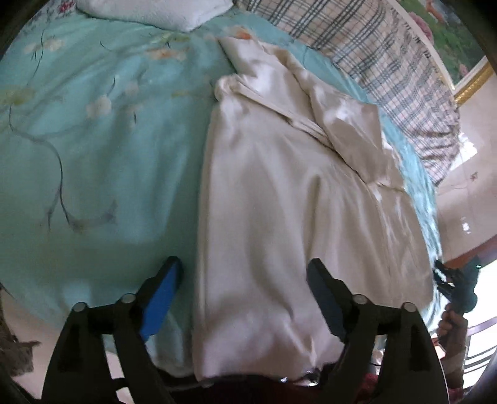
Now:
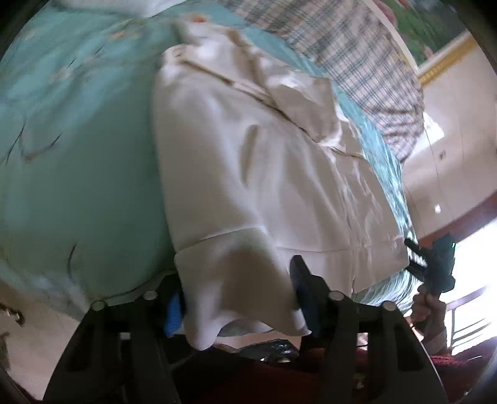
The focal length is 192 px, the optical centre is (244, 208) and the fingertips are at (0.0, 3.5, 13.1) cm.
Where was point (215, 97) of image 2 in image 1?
[278, 144]
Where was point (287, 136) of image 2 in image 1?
[344, 183]
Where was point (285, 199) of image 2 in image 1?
[341, 263]
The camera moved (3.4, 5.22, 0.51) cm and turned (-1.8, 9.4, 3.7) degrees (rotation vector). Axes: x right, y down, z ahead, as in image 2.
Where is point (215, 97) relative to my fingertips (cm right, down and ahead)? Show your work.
Match in image 1: (278, 144)
Lens distortion: too large to triangulate
Depth by eye: about 19.9 cm
Right of the camera: about -3.5 cm
Down from the camera: about -13.2 cm
Offset = (right, down, depth) - fingertips = (-3.5, -13.2, 19.9) - (0.0, 3.5, 13.1) = (-3.5, -16.7, 6.8) cm
Between the fingers? no
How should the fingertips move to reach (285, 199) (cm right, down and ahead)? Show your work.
Match in image 1: (341, 263)
Lens distortion: significant, but it mostly cancels in the depth
Corrected for the turn = (341, 263) rotated by (1.8, -9.4, -3.7) degrees = (306, 248)
Parallax in y = 248 - 199 = 49 px
Pixels from centre = 248 - 208 = 40 px
Depth = (focal length * move down - pixels from centre * move ahead) / parallax = (192 * 5.22 - 40 * 0.51) / 49 = (1002.24 - 20.4) / 49 = 981.84 / 49 = 20.0 cm
Right of the camera = (x - centre x) * depth / focal length = (285 - 244) * 20.0 / 192 = 4.3 cm
Down from the camera = (y - centre y) * depth / focal length = (199 - 208) * 20.0 / 192 = -0.9 cm
Offset = (right, down, depth) - fingertips = (4.3, -0.9, 20.0) - (0.0, 3.5, 13.1) = (4.3, -4.4, 6.9) cm
Between the fingers? no
